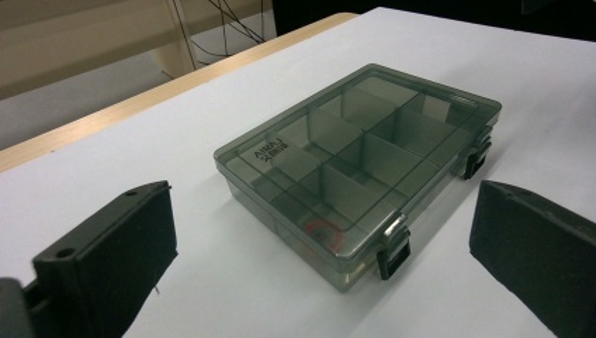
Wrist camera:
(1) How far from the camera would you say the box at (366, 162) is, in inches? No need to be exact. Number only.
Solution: 10
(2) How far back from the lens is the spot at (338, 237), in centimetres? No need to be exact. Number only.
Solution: 17
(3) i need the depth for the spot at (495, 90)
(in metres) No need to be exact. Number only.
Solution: 0.35
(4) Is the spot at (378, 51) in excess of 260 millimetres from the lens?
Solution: yes
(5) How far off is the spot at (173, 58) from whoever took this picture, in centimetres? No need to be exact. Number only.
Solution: 186
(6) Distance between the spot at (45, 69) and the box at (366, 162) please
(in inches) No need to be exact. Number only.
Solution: 63
